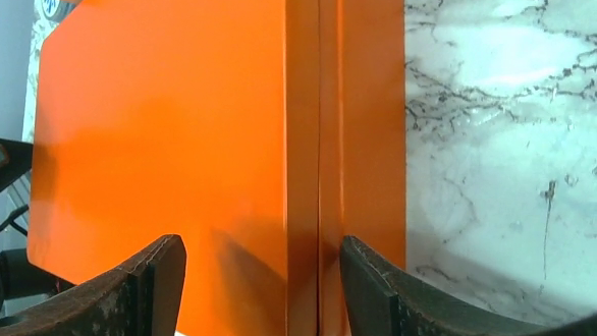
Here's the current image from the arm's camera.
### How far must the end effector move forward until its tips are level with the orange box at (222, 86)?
About 5.4 centimeters.

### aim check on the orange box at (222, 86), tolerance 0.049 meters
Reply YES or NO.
YES

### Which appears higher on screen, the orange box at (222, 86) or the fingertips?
The orange box at (222, 86).

